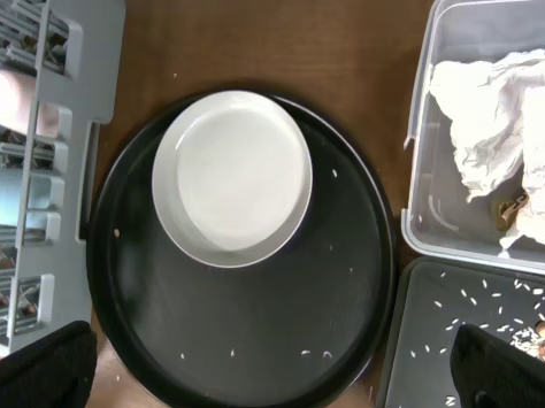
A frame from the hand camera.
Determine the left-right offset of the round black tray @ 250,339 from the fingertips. Laterally, the round black tray @ 250,339 lies away from the gripper tips by 1 inch left.
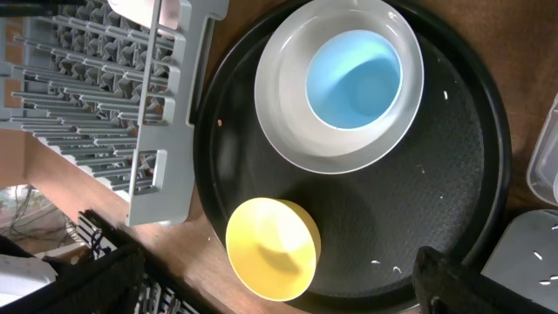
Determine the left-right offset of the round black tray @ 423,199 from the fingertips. Laterally, the round black tray @ 423,199 lies away from the gripper tips by 6 inches right.
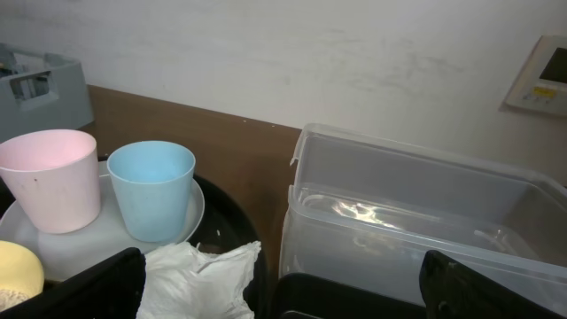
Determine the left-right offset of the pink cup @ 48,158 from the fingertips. Laterally, the pink cup @ 48,158 lies away from the gripper tips by 9 inches left.
